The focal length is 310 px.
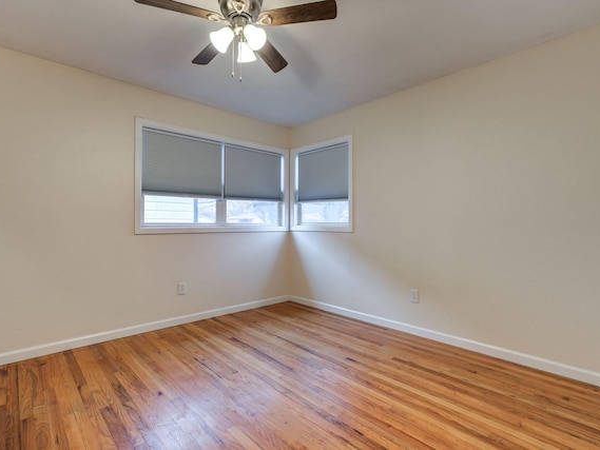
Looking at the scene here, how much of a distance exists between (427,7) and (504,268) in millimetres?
2026

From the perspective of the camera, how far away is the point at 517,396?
2.05m

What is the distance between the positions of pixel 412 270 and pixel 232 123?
8.87 feet

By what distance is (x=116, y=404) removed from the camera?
1.90 m

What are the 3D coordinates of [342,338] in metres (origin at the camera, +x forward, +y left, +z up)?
(3.04, -0.41, -1.10)

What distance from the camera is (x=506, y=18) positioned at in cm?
212

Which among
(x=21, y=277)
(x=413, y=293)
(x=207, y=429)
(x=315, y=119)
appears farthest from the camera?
(x=315, y=119)

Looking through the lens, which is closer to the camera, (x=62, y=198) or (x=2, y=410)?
(x=2, y=410)

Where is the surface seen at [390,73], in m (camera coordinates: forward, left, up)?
(2.85, -0.82, 1.38)

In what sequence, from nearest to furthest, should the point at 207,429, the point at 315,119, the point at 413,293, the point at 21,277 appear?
the point at 207,429 → the point at 21,277 → the point at 413,293 → the point at 315,119

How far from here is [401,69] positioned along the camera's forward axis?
2.78 m

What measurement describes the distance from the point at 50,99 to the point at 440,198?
11.7ft

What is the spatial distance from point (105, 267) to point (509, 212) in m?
3.58

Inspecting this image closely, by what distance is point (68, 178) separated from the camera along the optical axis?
8.80ft

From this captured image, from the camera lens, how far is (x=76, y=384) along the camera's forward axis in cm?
213

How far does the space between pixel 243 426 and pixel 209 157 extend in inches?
112

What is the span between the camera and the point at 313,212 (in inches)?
169

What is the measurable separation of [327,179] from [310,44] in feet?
6.04

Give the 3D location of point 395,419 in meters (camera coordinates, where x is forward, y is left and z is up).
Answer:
(1.79, -0.54, -1.11)

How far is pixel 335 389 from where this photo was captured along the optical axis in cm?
211

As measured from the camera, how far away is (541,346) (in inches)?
95.9

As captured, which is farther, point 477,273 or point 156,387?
point 477,273

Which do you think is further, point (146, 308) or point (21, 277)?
point (146, 308)
